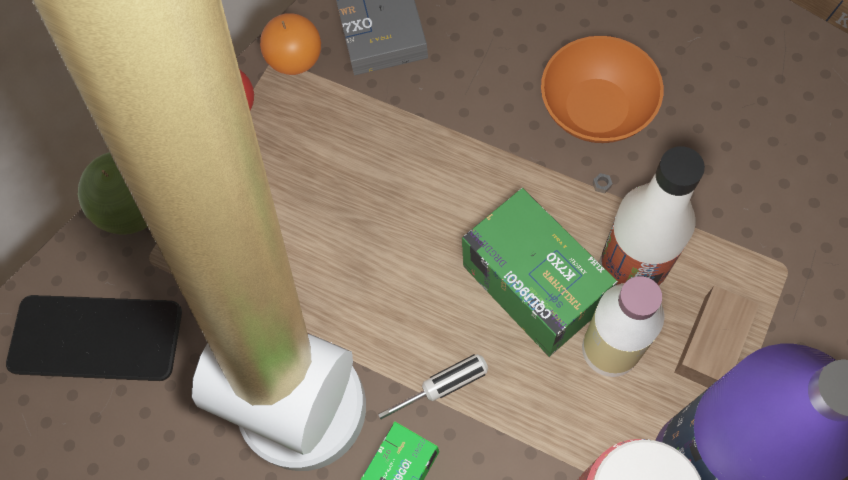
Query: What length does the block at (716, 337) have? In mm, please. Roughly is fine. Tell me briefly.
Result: About 85 mm, I think.
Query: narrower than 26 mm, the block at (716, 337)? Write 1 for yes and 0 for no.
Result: 0
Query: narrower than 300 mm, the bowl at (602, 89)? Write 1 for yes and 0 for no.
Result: 1
